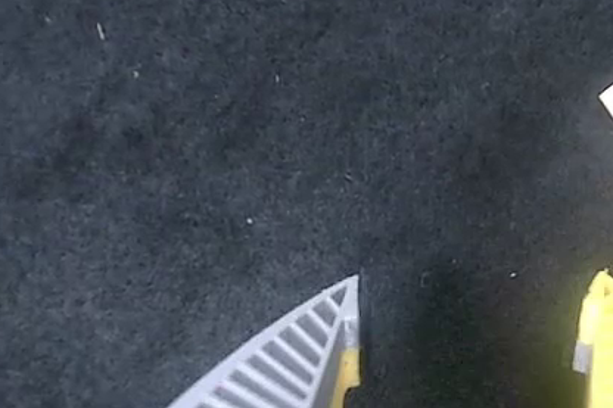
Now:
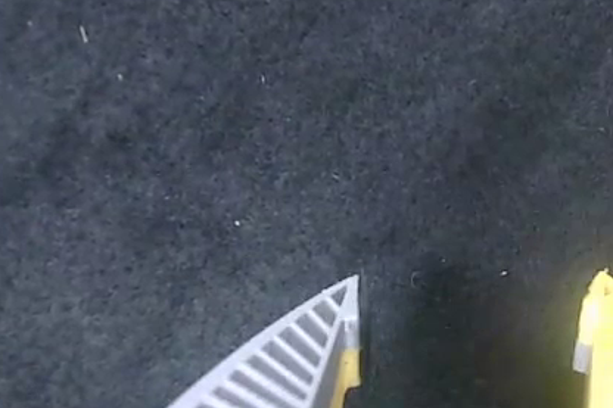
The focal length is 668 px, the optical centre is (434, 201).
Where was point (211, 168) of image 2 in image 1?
[225, 166]
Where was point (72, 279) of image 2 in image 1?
[86, 274]
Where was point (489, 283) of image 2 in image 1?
[499, 284]
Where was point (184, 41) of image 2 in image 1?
[201, 40]
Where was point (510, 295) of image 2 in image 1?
[519, 296]
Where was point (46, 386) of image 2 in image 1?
[58, 379]
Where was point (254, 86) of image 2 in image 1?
[269, 85]
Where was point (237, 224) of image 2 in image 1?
[250, 222]
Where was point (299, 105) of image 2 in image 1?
[313, 105]
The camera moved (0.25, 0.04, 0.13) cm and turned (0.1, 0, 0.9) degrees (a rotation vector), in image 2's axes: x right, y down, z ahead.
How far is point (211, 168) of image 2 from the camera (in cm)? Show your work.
In image 1: (225, 166)
Lens distortion: small
Without the rotation = (225, 166) rotated by (-0.1, 0, -0.9) degrees = (225, 170)
Disparity in x = 225 - 211 = 14 px
Pixels from centre = 225 - 434 = -209 px
Depth = (focal length * move right - pixels from centre * move ahead) / disparity = (668 * 0.25 - (-209) * 0.13) / 14 = (167 - (-27.17)) / 14 = 194.17 / 14 = 13.9 cm
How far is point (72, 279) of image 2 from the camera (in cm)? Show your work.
In image 1: (86, 274)
Lens distortion: small
Without the rotation = (86, 274) rotated by (-0.1, 0, -0.9) degrees = (87, 281)
Disparity in x = 87 - 72 = 15 px
Pixels from centre = 87 - 434 = -347 px
Depth = (focal length * move right - pixels from centre * move ahead) / disparity = (668 * 0.25 - (-347) * 0.13) / 15 = (167 - (-45.11)) / 15 = 212.11 / 15 = 14.1 cm
